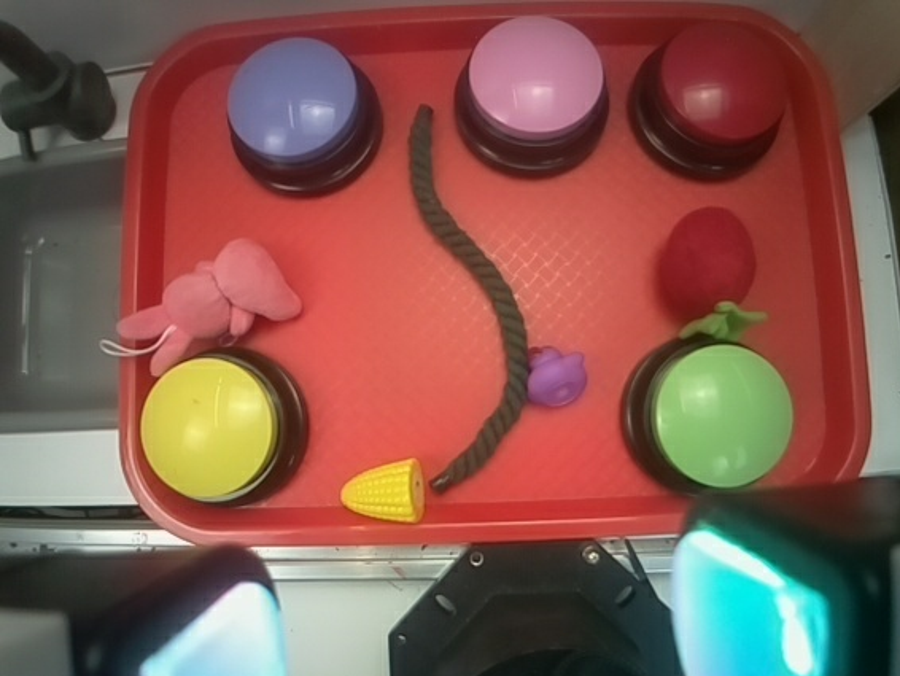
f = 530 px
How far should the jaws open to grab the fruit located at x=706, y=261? 4.9 cm.
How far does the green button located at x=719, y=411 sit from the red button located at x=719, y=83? 17.3 cm.
